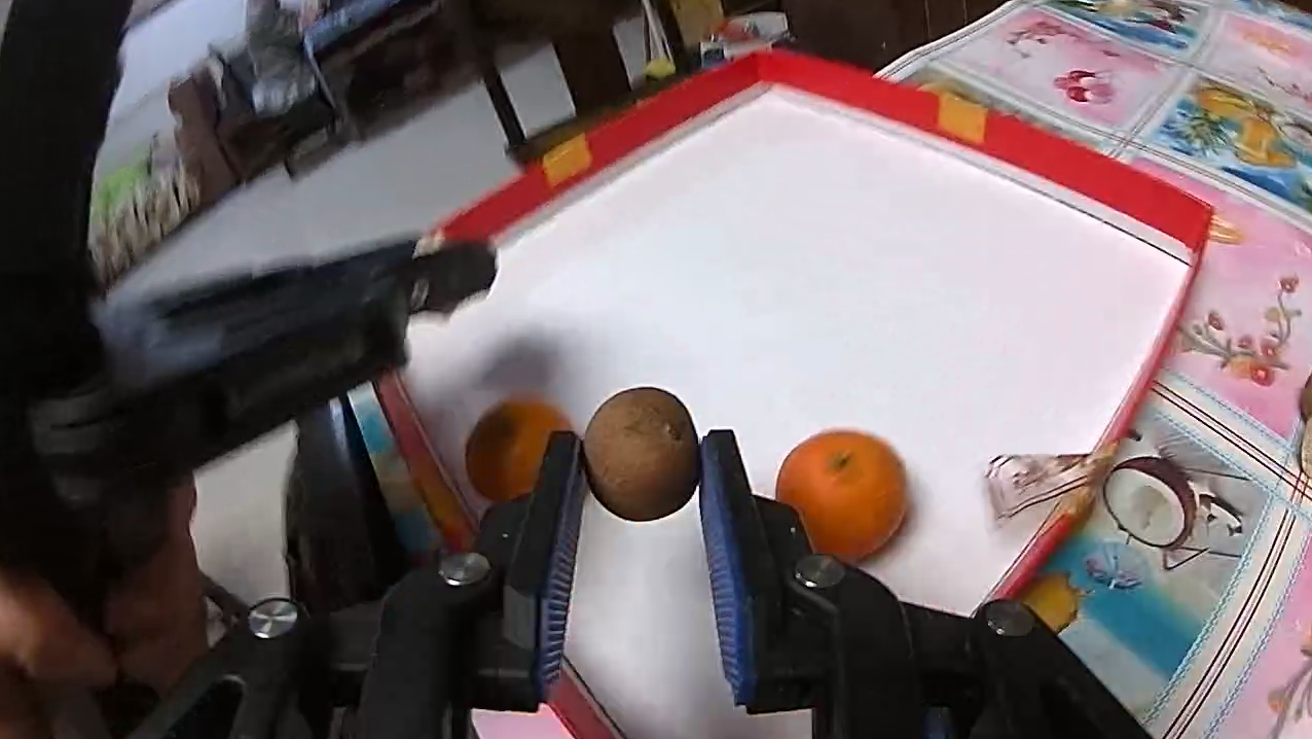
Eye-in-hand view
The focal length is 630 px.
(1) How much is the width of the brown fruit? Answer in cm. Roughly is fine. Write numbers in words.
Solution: two centimetres
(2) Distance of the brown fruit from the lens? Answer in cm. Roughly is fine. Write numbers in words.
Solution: eleven centimetres
